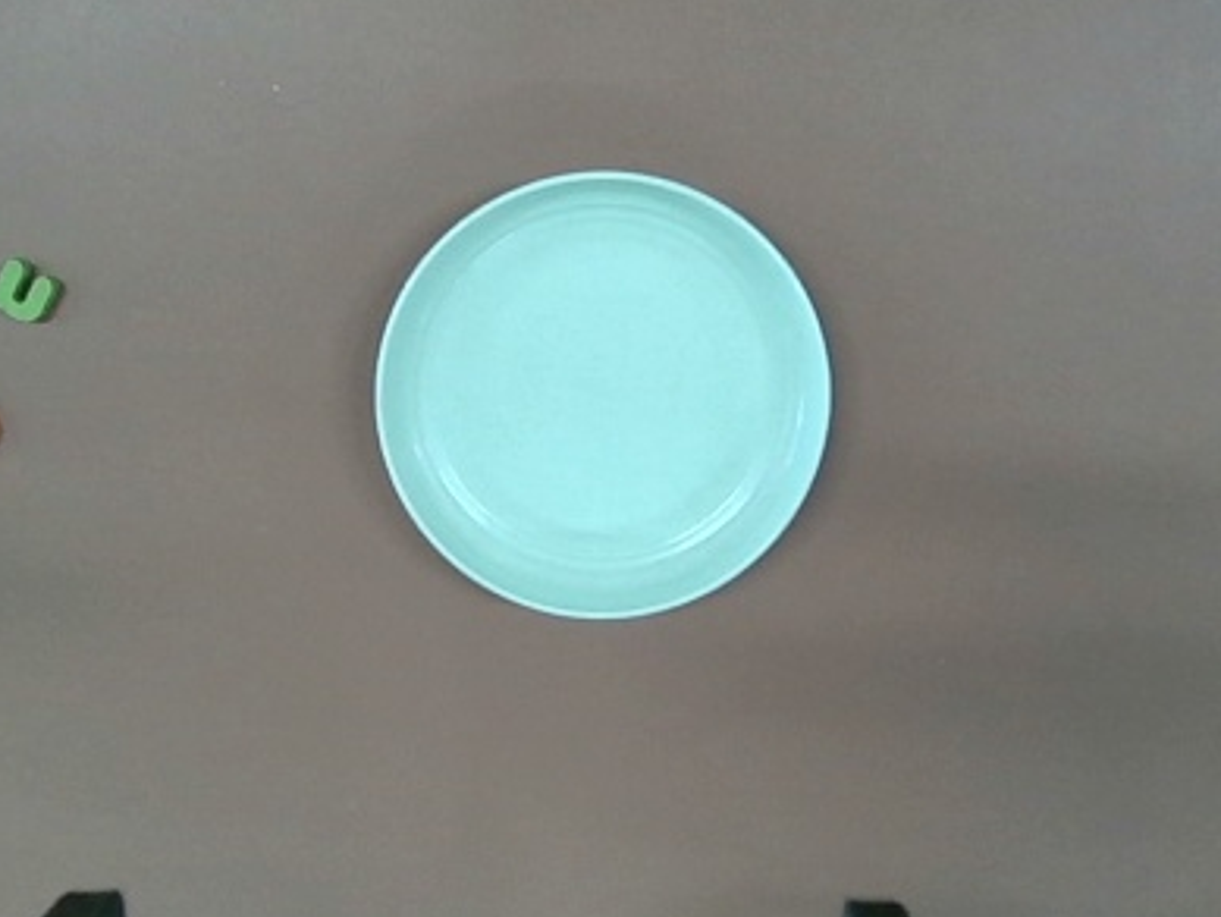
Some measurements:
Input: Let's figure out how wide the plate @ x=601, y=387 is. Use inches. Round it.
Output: I'd say 8 in.
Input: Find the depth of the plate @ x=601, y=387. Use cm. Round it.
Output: 55 cm from the camera.
